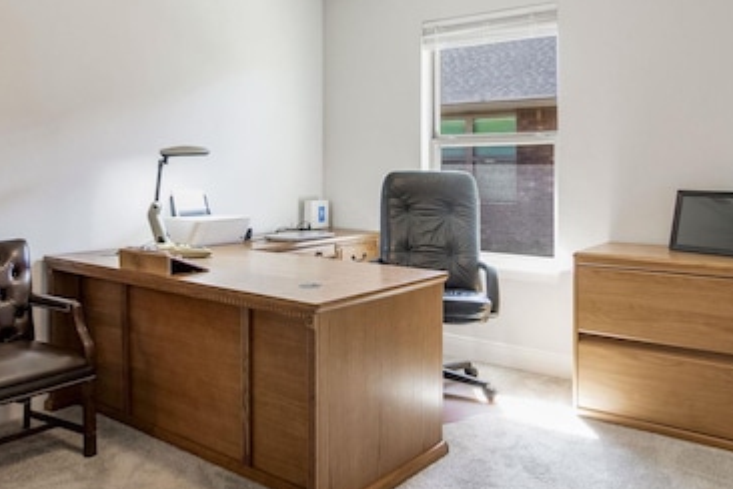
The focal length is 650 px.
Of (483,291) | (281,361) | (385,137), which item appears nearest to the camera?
(281,361)

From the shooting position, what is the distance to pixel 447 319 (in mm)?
3300

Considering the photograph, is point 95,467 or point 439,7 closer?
point 95,467

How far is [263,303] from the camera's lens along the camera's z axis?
7.27 feet

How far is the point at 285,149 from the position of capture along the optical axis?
439cm

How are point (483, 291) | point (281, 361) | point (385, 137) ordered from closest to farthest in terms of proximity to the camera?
point (281, 361)
point (483, 291)
point (385, 137)

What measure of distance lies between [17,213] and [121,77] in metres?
0.89

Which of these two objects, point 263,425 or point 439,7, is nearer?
point 263,425

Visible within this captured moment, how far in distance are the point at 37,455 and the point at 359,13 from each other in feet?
10.7

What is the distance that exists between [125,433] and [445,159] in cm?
250

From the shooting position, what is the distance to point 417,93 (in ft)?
13.7

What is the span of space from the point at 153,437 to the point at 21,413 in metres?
0.71

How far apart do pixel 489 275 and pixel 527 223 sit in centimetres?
67

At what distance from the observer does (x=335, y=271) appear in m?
2.73

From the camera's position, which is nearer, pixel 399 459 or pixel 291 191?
pixel 399 459

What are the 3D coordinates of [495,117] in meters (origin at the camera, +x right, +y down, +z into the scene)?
(0.79, -0.79, 4.01)

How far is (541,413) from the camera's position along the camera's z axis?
327cm

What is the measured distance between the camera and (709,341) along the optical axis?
2893 mm

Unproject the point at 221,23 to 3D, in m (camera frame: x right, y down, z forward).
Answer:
(-0.89, -1.36, 3.85)

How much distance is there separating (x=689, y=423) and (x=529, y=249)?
4.33 feet

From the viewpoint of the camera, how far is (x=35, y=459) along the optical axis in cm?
268

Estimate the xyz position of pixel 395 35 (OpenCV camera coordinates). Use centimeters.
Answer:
(19, -140, 424)

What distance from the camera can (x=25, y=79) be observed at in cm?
297
